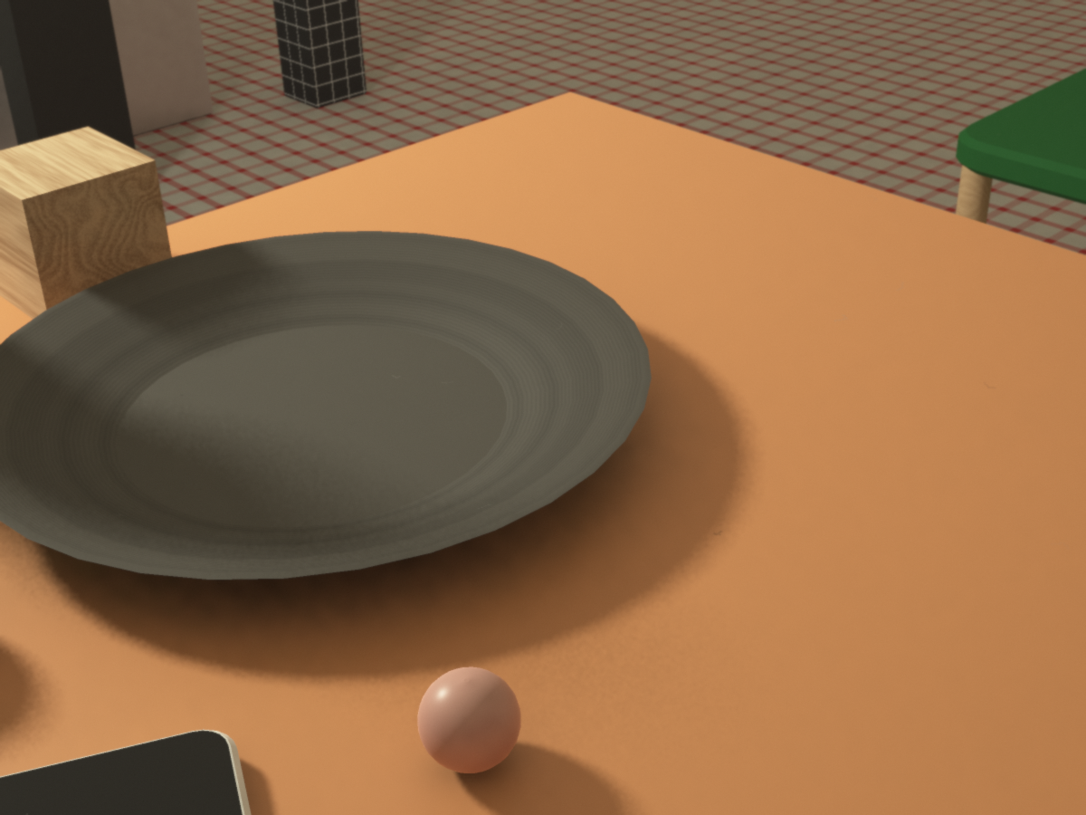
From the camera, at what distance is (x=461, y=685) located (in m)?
0.355

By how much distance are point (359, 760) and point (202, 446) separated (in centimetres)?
16.3

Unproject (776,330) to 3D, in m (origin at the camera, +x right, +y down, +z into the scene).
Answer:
(0.092, -0.030, 0.566)

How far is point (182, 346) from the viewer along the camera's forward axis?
55.3cm

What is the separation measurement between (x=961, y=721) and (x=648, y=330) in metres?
0.232

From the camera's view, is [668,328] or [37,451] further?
[668,328]

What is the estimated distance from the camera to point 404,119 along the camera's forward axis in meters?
2.715

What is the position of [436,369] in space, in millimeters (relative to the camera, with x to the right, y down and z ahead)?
(-40, -14, 537)

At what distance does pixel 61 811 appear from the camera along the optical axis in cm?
34.6

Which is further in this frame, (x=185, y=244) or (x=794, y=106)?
(x=794, y=106)

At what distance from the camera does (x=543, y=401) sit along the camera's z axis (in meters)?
0.506

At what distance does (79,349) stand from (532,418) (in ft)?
0.574

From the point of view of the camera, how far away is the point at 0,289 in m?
0.607

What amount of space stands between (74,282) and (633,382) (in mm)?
240

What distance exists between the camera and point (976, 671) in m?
0.393

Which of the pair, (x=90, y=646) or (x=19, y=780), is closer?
(x=19, y=780)

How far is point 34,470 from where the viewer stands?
465mm
